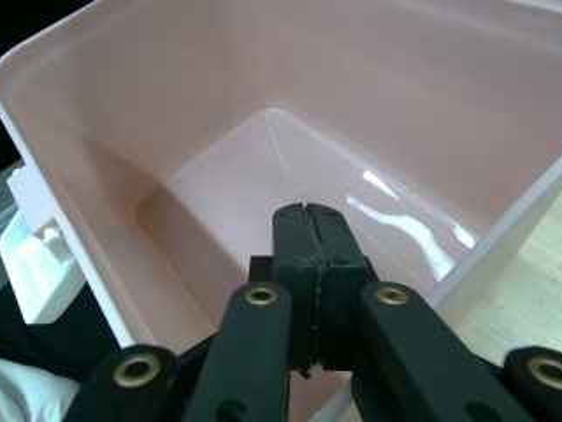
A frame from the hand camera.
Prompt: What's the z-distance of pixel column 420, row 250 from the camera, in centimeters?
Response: 21.6

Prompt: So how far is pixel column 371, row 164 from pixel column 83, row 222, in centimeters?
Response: 18.5

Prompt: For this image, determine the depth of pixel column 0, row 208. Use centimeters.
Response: 118.6

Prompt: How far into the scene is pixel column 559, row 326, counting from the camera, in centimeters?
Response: 18.7

